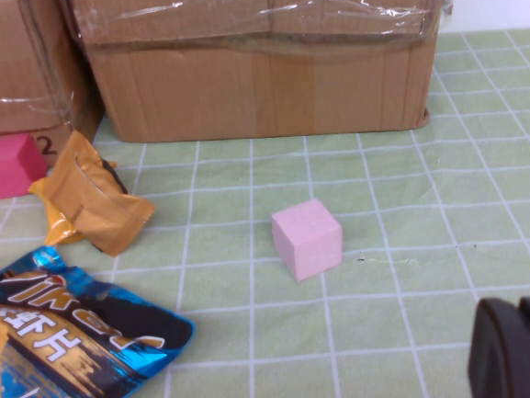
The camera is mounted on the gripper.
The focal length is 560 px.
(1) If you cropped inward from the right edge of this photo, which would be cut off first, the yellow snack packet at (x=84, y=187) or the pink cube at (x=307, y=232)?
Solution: the pink cube
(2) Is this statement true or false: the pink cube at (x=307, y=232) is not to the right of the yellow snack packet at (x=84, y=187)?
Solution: false
